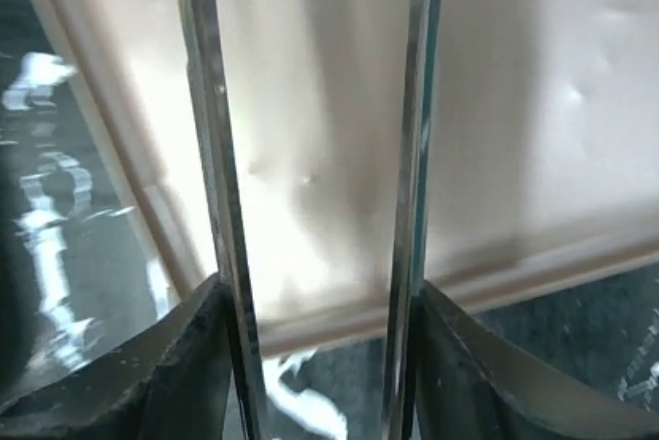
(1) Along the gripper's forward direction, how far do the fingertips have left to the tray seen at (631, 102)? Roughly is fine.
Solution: Roughly 5 cm.
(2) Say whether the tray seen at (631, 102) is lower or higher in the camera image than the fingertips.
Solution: The tray seen at (631, 102) is higher in the camera image.
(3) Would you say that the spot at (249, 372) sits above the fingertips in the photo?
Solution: No.
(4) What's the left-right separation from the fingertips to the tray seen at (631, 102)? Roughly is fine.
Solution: About 8 cm right, I think.
